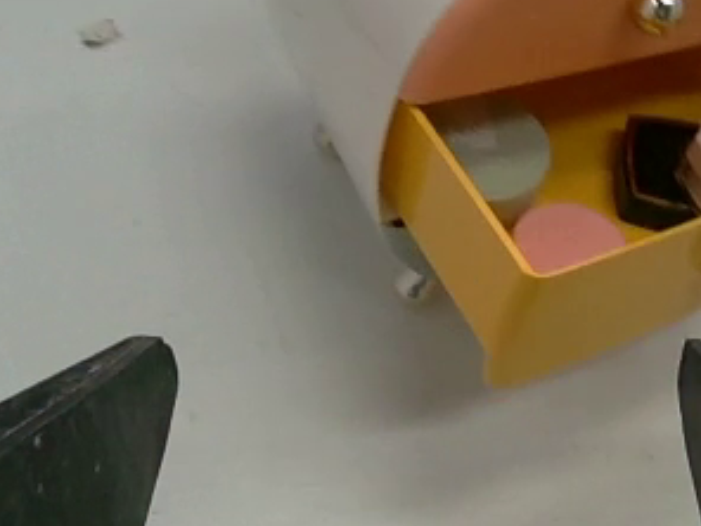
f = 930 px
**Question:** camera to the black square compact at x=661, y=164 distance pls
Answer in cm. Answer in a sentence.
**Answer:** The distance from the camera to the black square compact at x=661, y=164 is 45.1 cm.

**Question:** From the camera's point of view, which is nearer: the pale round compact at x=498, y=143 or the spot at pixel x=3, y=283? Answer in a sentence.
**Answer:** Of the pale round compact at x=498, y=143 and the spot at pixel x=3, y=283, the one in front from the camera's view is the pale round compact at x=498, y=143.

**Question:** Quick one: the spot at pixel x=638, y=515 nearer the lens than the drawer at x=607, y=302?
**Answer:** no

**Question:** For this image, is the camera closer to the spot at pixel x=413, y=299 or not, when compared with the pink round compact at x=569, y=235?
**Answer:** no

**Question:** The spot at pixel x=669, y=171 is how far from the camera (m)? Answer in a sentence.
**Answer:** The estimated depth of the spot at pixel x=669, y=171 from the camera is 0.447 m.

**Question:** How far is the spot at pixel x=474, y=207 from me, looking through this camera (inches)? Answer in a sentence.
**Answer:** Along the camera's viewing axis, the spot at pixel x=474, y=207 is 14.2 in out.

